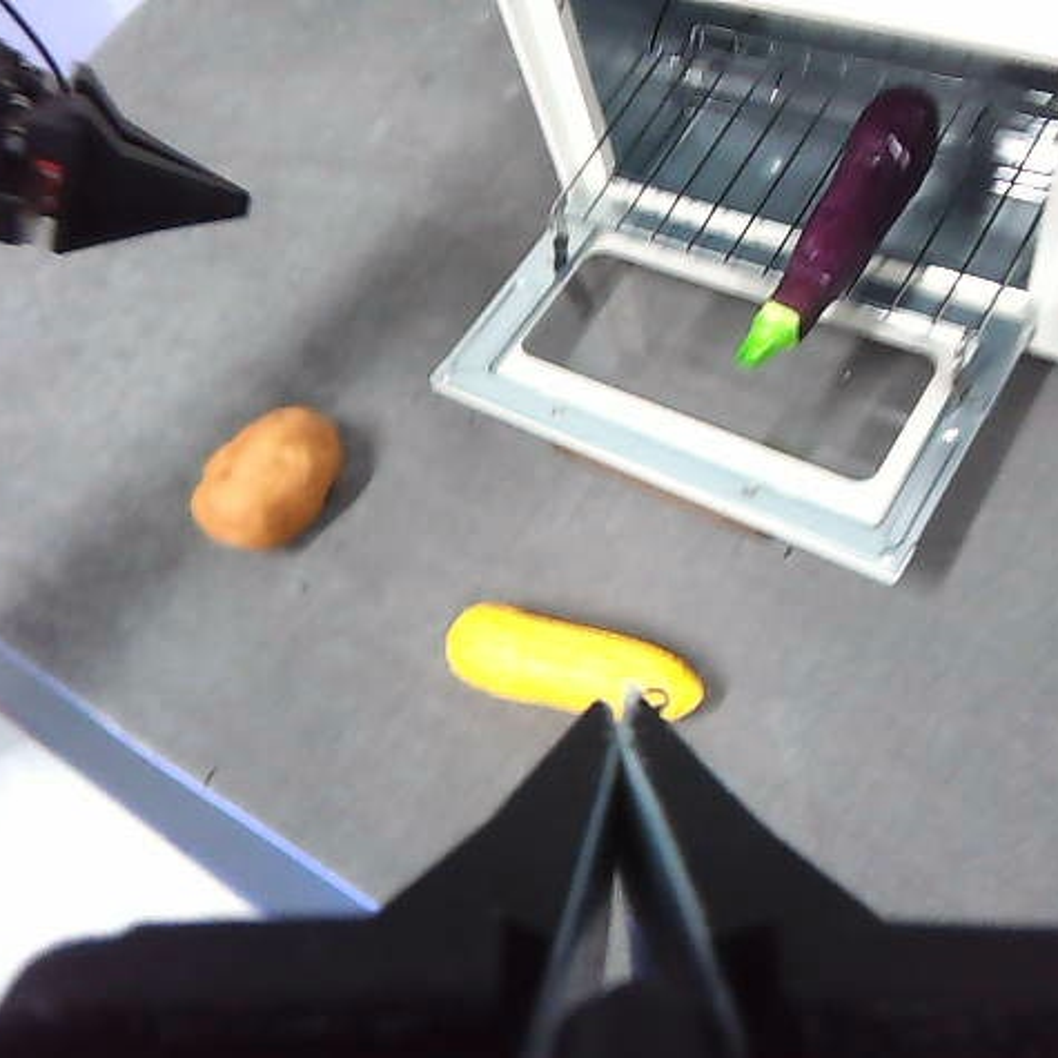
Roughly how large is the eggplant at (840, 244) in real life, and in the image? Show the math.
Real size ≈ 14.3 cm
Opposite edges: (787, 348), (919, 93)
Size in pixels = √((919 - 787)² + (348 - 93)²) = 287 px
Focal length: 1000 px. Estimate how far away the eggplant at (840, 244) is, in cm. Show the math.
Depth = focal length · real size / size in pixels = 1000 · 14.3 / 287 = 49.8 cm
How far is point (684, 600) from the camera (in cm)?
53.4
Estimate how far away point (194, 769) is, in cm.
54.6
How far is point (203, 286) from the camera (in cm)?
71.9
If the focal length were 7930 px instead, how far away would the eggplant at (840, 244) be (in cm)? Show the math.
Depth = focal length · real size / size in pixels = 7930 · 14.3 / 287 = 395.1 cm
